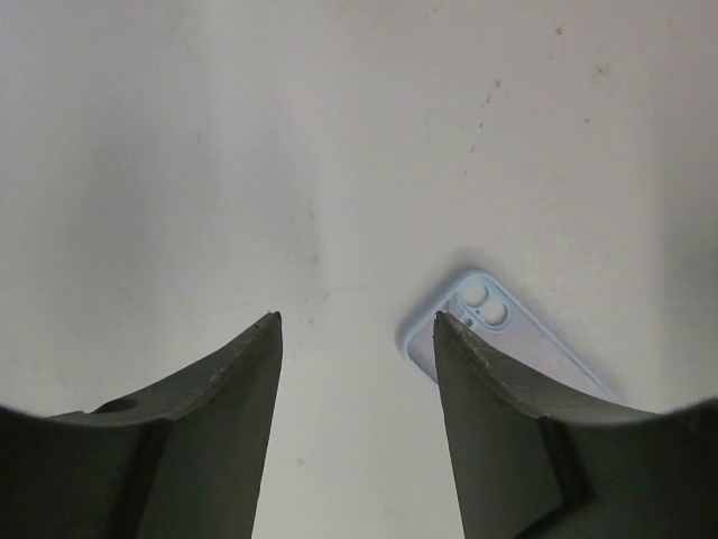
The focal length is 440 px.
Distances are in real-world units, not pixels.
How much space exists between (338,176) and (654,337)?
224 mm

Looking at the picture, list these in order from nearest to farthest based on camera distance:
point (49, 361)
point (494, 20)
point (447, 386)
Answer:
point (447, 386)
point (494, 20)
point (49, 361)

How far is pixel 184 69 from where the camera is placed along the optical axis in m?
0.26

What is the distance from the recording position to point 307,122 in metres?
0.27

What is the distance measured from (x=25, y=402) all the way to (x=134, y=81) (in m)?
0.23

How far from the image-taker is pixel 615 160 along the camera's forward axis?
0.26 m

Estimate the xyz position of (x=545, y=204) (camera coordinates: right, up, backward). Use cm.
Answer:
(11.3, 3.8, -26.7)

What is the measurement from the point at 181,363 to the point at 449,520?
0.21 meters

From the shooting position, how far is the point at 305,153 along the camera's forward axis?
26.7cm

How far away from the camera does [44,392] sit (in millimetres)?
288

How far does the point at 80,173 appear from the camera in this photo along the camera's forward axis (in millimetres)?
272

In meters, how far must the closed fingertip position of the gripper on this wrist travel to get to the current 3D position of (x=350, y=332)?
0.13

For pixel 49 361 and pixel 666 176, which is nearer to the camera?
pixel 666 176

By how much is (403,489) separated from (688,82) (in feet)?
1.02

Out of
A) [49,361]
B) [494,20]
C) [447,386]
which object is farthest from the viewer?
[49,361]

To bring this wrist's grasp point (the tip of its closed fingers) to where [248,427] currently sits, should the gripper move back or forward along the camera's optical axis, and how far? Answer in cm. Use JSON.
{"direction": "back", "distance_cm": 4.6}

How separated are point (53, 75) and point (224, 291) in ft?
0.56

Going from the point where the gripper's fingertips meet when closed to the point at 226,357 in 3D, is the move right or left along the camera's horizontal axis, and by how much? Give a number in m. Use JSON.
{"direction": "left", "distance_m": 0.030}

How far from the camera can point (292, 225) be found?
272 mm

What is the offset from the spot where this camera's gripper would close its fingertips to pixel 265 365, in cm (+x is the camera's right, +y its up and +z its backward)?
(-2.5, -0.9, 2.9)

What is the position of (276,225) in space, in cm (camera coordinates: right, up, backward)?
(-5.4, 2.7, -27.2)

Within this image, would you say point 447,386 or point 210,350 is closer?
point 447,386

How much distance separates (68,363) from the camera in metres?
0.29

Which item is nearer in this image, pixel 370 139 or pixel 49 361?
pixel 370 139

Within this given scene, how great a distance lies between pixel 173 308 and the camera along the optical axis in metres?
0.28

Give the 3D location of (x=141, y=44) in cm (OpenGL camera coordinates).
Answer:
(-13.5, 13.6, -26.3)

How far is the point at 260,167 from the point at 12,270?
177 mm
